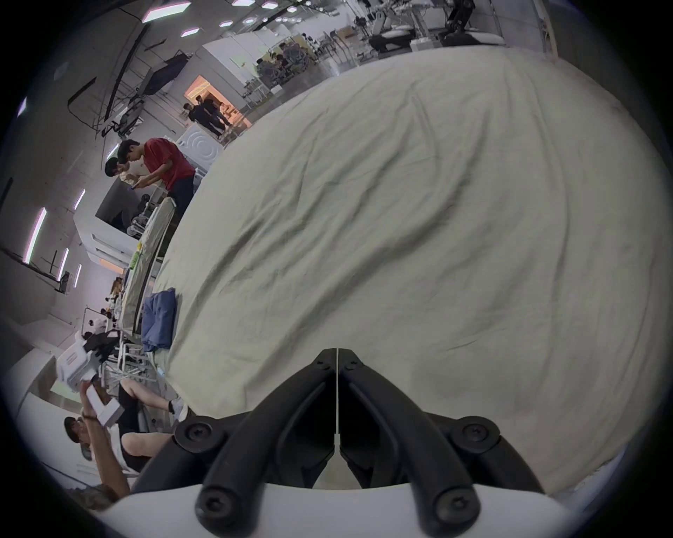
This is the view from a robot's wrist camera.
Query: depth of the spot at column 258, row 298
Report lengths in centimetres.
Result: Maybe 25.4 centimeters.
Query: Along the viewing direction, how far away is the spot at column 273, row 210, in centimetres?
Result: Depth: 31.7 centimeters.
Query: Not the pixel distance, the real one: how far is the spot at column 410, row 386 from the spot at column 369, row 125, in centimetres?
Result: Close to 38.6 centimeters.
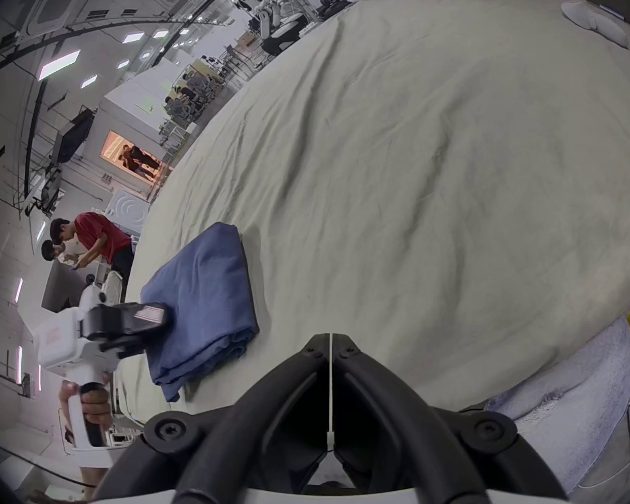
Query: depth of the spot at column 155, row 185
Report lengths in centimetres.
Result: Maybe 560.2 centimeters.
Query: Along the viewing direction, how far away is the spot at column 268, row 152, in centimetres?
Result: Depth: 33.0 centimeters.
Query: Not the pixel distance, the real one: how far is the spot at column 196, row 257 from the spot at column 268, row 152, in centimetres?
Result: Close to 19.3 centimeters.
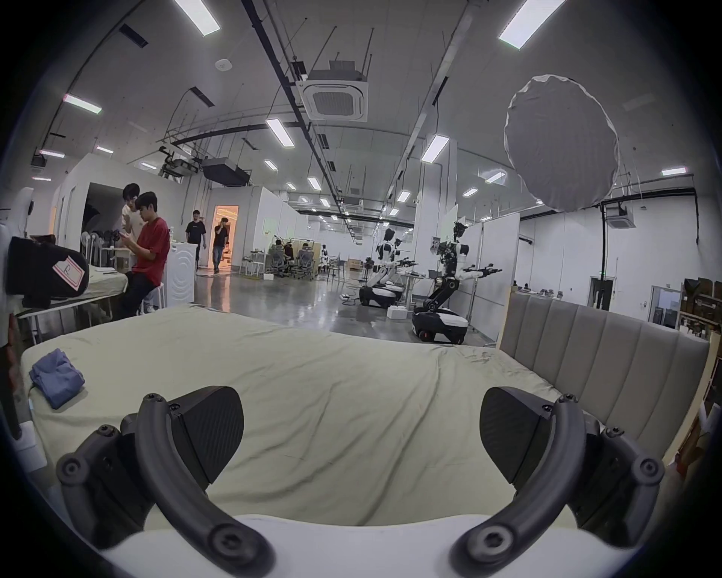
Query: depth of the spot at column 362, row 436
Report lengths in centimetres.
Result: Maybe 39.8 centimeters.
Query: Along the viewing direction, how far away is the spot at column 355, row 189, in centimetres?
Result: Depth: 789.5 centimeters.
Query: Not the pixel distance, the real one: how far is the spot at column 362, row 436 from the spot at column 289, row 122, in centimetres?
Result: Close to 522.2 centimeters.
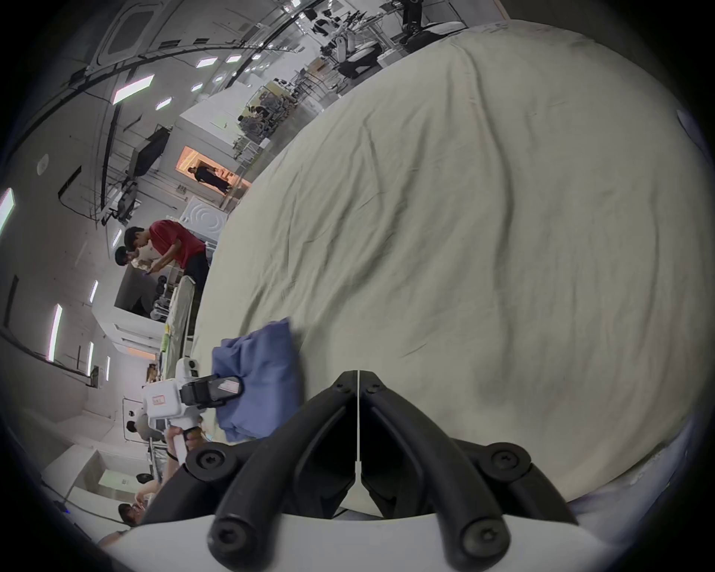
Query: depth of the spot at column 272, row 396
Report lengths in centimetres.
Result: Maybe 22.2 centimeters.
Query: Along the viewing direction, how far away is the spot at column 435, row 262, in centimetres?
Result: Depth: 19.0 centimeters.
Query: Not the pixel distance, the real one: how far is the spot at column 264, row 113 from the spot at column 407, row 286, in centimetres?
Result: Close to 709.0 centimeters.
